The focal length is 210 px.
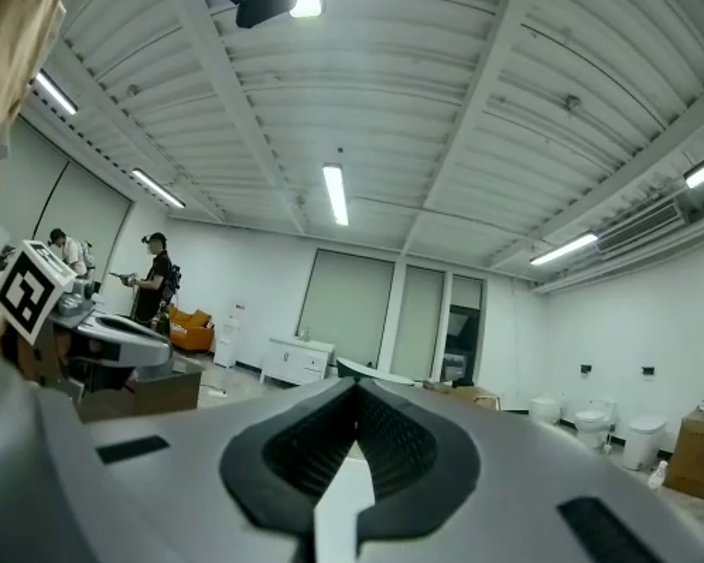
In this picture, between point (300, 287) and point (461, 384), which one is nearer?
point (461, 384)

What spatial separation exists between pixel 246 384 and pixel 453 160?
3.806m

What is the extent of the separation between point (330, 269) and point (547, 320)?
4.515m

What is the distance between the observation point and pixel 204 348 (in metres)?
3.597

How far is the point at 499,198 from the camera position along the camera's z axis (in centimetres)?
207.5

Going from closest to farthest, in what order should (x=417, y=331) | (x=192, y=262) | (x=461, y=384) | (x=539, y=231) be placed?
(x=539, y=231), (x=461, y=384), (x=417, y=331), (x=192, y=262)

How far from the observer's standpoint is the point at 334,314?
12.768 ft

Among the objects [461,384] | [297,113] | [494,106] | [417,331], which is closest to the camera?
[494,106]

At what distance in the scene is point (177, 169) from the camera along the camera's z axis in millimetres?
2651

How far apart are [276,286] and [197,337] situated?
178.8 centimetres

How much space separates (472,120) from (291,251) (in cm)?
365.3

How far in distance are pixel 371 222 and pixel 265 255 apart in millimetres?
2232

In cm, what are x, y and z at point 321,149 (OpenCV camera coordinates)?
(-33.3, -140.4, 204.1)

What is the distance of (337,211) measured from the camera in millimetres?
2609

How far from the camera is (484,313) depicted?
143.49 inches

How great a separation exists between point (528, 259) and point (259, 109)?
4.467 meters

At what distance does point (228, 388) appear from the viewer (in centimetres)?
252.8

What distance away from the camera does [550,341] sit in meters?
3.093

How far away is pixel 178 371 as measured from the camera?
2.961 ft

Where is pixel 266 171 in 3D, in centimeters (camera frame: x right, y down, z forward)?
(-101.8, -128.8, 226.5)

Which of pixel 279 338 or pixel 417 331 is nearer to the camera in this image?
pixel 279 338

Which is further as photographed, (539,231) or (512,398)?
(512,398)

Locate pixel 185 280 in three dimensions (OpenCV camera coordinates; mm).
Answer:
(-3665, -5, 4057)
